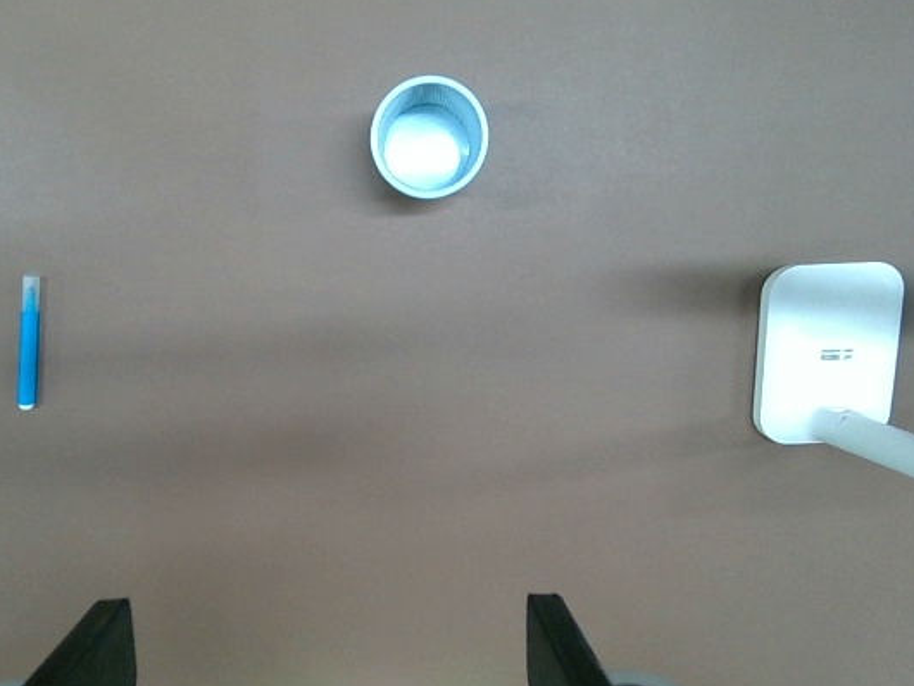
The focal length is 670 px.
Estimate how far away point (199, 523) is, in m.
0.68
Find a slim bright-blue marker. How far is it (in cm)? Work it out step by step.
Pixel: (31, 283)
Edges: (27, 409), (30, 276)
Size in the image = √((30 − 27)² + (409 − 276)²) = 133 px
Actual size ≈ 12.9 cm
Depth = focal length × actual size ÷ size in the image = 670 × 12.9 ÷ 133 = 65.0 cm
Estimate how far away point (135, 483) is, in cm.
67.3
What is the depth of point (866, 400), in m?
0.62
